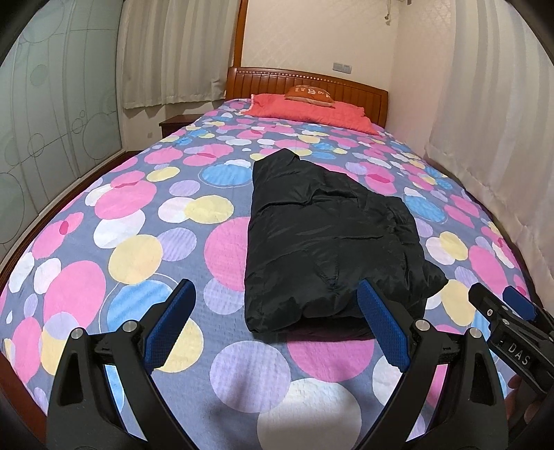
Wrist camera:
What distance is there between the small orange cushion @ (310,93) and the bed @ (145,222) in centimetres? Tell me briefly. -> Roughly 137.1 cm.
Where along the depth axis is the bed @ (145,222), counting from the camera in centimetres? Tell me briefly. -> 35.5 cm from the camera.
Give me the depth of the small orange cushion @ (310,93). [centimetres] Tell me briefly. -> About 127.1 cm from the camera.
